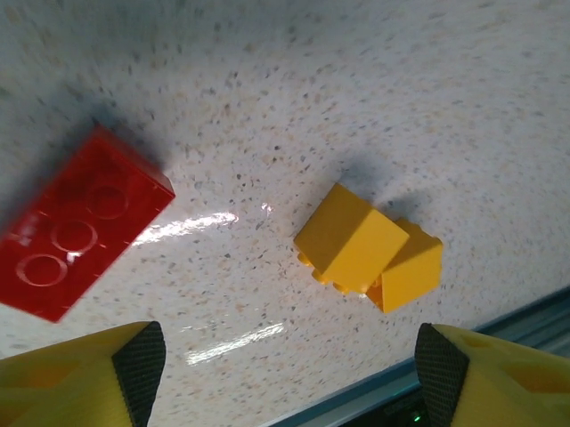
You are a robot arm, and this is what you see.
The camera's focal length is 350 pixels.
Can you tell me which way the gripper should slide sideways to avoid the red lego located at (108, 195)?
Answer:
Right
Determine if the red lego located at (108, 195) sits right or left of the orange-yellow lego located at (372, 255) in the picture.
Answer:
Left
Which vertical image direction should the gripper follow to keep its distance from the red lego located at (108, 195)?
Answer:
Down
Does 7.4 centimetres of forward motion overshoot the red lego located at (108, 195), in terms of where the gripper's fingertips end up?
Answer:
Yes
